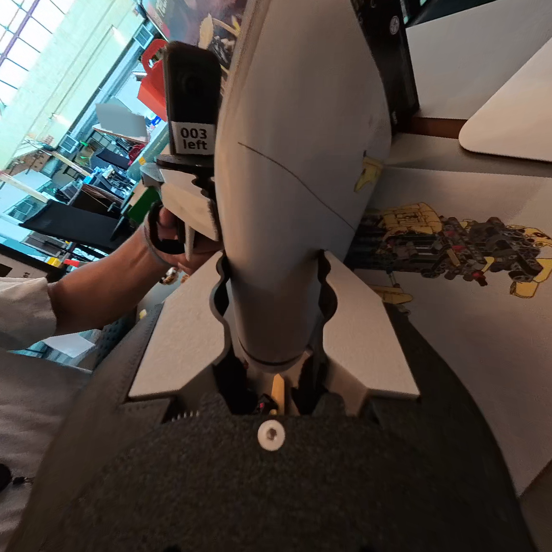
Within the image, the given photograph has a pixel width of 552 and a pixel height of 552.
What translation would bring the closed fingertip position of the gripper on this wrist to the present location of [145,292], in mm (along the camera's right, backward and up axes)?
(-214, -229, -42)

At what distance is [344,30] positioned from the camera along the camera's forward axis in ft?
0.30

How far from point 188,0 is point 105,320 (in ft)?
1.53

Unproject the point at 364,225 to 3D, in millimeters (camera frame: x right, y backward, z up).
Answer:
(84, -219, 48)

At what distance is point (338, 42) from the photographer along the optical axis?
0.09 meters

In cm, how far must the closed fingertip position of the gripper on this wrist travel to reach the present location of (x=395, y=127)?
21.6

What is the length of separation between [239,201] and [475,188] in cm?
17.9

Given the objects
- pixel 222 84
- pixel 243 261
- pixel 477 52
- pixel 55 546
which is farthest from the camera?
pixel 222 84

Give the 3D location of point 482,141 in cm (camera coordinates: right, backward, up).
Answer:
(16.4, -18.4, 10.7)

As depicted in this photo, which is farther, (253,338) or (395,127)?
(395,127)

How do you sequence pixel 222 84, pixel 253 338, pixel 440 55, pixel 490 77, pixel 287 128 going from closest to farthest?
pixel 287 128 < pixel 253 338 < pixel 490 77 < pixel 440 55 < pixel 222 84

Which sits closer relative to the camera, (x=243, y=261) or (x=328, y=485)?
(x=328, y=485)

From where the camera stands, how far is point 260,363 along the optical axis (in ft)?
0.49

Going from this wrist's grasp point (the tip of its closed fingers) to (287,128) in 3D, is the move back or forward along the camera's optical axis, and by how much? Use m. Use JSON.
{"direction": "back", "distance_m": 0.057}

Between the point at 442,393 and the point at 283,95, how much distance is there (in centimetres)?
11.3

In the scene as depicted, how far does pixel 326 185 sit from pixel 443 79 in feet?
0.86

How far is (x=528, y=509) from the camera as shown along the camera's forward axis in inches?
3.81

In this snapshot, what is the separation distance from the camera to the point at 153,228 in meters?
0.24

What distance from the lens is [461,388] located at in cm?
6.2

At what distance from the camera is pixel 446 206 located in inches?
6.99

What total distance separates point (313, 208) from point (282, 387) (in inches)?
5.63

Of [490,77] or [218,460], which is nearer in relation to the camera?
[218,460]

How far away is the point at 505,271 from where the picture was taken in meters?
0.14

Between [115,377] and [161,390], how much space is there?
1.5 centimetres

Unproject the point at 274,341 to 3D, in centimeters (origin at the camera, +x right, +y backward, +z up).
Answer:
(-0.1, -14.2, -4.0)

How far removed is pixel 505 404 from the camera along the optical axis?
11.3cm

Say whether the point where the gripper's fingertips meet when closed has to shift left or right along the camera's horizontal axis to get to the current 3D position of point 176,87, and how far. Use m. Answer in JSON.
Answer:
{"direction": "left", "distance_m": 0.082}
